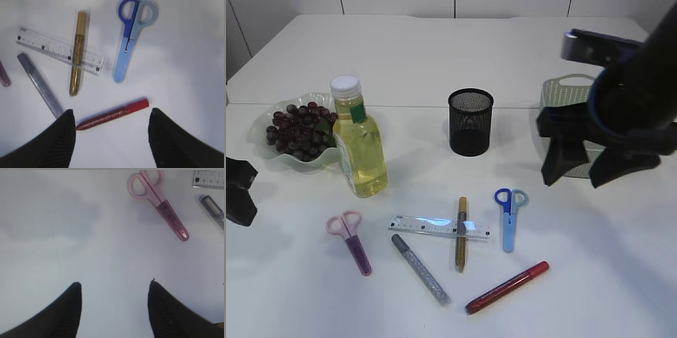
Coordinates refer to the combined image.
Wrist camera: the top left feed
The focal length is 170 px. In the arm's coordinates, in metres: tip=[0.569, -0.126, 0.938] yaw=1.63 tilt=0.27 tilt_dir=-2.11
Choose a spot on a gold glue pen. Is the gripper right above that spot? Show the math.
Gold glue pen: pixel (77, 52)
Going straight down, the gripper lands at: (131, 68)
Offset right in the image: about -0.082 m
Offset up in the image: about 0.023 m
Image right, in the arm's axes = (cos(yaw), sin(yaw)) = (cos(1.63), sin(1.63)) = (-0.059, 0.998)
Image up, in the arm's axes = (-sin(yaw), cos(yaw)) = (-0.998, -0.059)
Move = offset right * image right + offset up * image up = -0.082 * (-0.059, 0.998) + 0.023 * (-0.998, -0.059) = (-0.018, -0.083) m
Goal = tip + move = (0.569, -0.126) + (-0.018, -0.083) = (0.551, -0.209) m
Distance to move = sqrt((-0.018)^2 + (-0.083)^2) = 0.085 m
Lined up (within 0.02 m)? 0.085 >= 0.02, so no
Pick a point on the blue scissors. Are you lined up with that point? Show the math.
Blue scissors: pixel (130, 39)
Going straight down, the gripper lands at: (131, 68)
Offset right in the image: about -0.002 m
Offset up in the image: about 0.043 m
Image right, in the arm's axes = (cos(yaw), sin(yaw)) = (cos(1.63), sin(1.63)) = (-0.059, 0.998)
Image up, in the arm's axes = (-sin(yaw), cos(yaw)) = (-0.998, -0.059)
Move = offset right * image right + offset up * image up = -0.002 * (-0.059, 0.998) + 0.043 * (-0.998, -0.059) = (-0.043, -0.005) m
Goal = tip + move = (0.569, -0.126) + (-0.043, -0.005) = (0.526, -0.131) m
Distance to move = sqrt((-0.043)^2 + (-0.005)^2) = 0.043 m
Lined up (within 0.02 m)? 0.043 >= 0.02, so no
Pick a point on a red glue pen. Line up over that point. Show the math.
Red glue pen: pixel (112, 113)
Going straight down, the gripper lands at: (131, 68)
Offset right in the image: about -0.025 m
Offset up in the image: about -0.071 m
Image right, in the arm's axes = (cos(yaw), sin(yaw)) = (cos(1.63), sin(1.63)) = (-0.059, 0.998)
Image up, in the arm's axes = (-sin(yaw), cos(yaw)) = (-0.998, -0.059)
Move = offset right * image right + offset up * image up = -0.025 * (-0.059, 0.998) + (-0.071) * (-0.998, -0.059) = (0.072, -0.021) m
Goal = tip + move = (0.569, -0.126) + (0.072, -0.021) = (0.641, -0.147) m
Distance to move = sqrt(0.072^2 + (-0.021)^2) = 0.075 m
Lined up to begin with (within 0.02 m)? 0.075 >= 0.02, so no
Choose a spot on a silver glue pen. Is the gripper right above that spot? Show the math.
Silver glue pen: pixel (41, 85)
Going straight down, the gripper lands at: (131, 68)
Offset right in the image: about -0.147 m
Offset up in the image: about -0.033 m
Image right, in the arm's axes = (cos(yaw), sin(yaw)) = (cos(1.63), sin(1.63)) = (-0.059, 0.998)
Image up, in the arm's axes = (-sin(yaw), cos(yaw)) = (-0.998, -0.059)
Move = offset right * image right + offset up * image up = -0.147 * (-0.059, 0.998) + (-0.033) * (-0.998, -0.059) = (0.042, -0.145) m
Goal = tip + move = (0.569, -0.126) + (0.042, -0.145) = (0.611, -0.271) m
Distance to move = sqrt(0.042^2 + (-0.145)^2) = 0.151 m
Lined up (within 0.02 m)? 0.151 >= 0.02, so no
